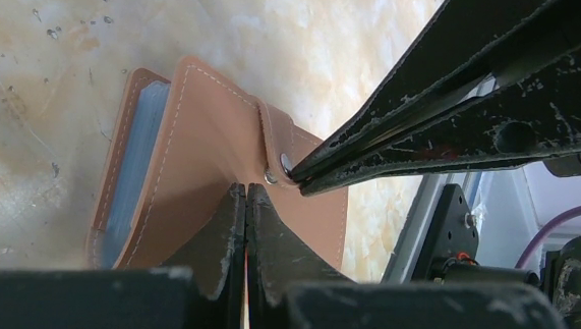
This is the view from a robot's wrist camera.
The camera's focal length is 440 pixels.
- Euclidean distance the surface at x=256, y=200 to the surface at x=30, y=147: 6.9 cm.
- sensor-to-surface at x=178, y=244 distance: 13.2 cm.
- estimated depth of the surface at x=30, y=147: 12.2 cm.
- deeper object, the surface at x=294, y=142 vs the surface at x=4, y=229: The surface at x=294, y=142.
- 3D dist the surface at x=4, y=229 to the surface at x=178, y=244: 4.9 cm.
- the surface at x=30, y=19 distance from lens: 12.3 cm.
- the surface at x=256, y=200 distance from viewpoint: 12.7 cm.
